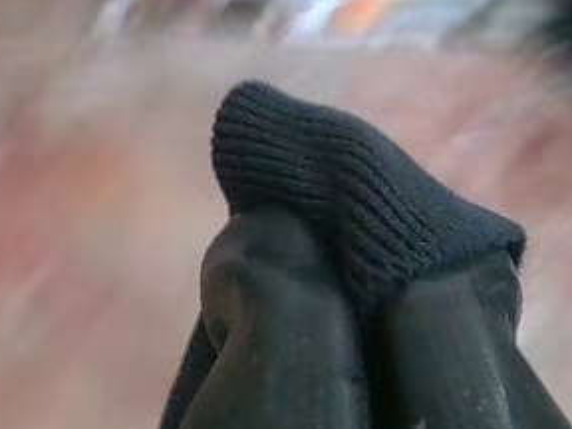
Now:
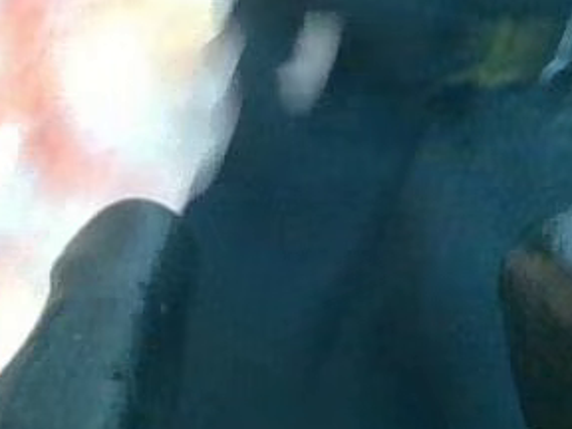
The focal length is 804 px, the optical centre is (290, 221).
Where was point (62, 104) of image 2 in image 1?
[52, 258]
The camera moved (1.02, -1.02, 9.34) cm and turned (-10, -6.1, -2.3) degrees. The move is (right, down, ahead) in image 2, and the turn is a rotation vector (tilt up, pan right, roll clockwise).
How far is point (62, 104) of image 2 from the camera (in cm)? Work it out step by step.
Match in image 1: (52, 258)
Lens distortion: small
With the camera's turn undone = (52, 258) rotated by (10, 6.1, 2.3) degrees = (143, 110)
Disparity in x = 143 - 62 = 81 px
Pixels from centre = 143 - 290 = -147 px
Depth = (focal length * move right - pixels from centre * move ahead) / disparity = (804 * 1.02 - (-147) * 9.34) / 81 = (820.08 - (-1372.98)) / 81 = 2193.06 / 81 = 27.1 cm
